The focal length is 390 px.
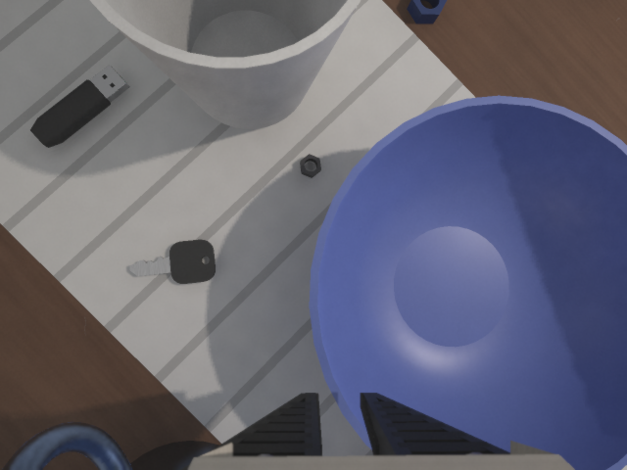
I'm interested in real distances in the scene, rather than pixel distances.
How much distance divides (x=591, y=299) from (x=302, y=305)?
0.135 m

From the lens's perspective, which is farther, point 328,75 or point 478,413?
point 328,75

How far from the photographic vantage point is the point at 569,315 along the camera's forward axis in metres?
0.187

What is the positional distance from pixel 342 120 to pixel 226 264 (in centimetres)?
9.2

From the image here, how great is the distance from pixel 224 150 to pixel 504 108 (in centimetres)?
12.4

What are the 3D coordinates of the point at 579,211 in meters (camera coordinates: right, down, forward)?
(0.122, -0.011, 0.181)

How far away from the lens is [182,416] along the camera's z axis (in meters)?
0.184

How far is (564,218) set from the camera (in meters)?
0.185

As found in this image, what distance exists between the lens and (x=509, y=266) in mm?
198

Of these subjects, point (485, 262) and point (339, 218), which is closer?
point (339, 218)

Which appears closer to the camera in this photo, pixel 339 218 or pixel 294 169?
pixel 339 218

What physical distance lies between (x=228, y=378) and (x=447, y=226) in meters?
0.130

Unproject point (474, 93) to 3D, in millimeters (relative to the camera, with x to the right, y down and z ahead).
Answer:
(85, -75, 207)

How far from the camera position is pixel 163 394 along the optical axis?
0.603 ft

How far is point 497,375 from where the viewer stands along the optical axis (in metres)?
0.189

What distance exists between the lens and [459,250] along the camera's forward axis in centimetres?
19.6

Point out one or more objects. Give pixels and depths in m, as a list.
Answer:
- nut (314, 161): 0.193 m
- cup (235, 33): 0.193 m
- key (182, 262): 0.184 m
- USB stick (78, 107): 0.180 m
- bowl (483, 278): 0.197 m

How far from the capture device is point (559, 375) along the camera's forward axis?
18.0cm
